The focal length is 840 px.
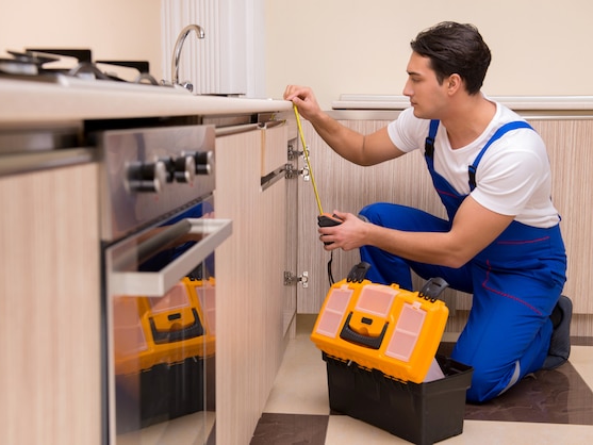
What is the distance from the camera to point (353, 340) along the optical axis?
206cm

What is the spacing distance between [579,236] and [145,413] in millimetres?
2177

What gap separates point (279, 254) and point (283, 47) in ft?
4.67

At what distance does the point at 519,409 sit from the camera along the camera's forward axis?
7.59ft

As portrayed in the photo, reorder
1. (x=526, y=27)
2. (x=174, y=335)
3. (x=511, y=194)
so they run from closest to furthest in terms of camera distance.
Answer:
(x=174, y=335), (x=511, y=194), (x=526, y=27)

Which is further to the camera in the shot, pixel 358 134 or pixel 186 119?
pixel 358 134

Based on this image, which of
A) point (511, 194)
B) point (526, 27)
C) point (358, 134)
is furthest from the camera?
point (526, 27)

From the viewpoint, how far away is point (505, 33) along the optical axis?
344 centimetres

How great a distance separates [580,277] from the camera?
112 inches

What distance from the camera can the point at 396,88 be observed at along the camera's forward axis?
3500 mm

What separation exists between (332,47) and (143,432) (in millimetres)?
2719

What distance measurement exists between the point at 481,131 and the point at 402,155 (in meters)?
0.46

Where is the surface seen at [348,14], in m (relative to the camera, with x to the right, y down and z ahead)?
(0.22, -0.86, 3.47)

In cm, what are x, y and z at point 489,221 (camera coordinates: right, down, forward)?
(51, 0, 223)

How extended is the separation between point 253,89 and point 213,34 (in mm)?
251

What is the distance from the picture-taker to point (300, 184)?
285cm

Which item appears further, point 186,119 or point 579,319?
point 579,319

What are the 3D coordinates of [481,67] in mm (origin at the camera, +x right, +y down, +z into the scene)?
(524, -438, 2368)

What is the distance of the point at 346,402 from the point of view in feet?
7.28

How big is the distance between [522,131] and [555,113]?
1.97ft

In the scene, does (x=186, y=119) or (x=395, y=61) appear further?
(x=395, y=61)

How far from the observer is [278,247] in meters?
2.29

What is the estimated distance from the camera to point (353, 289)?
7.04 feet
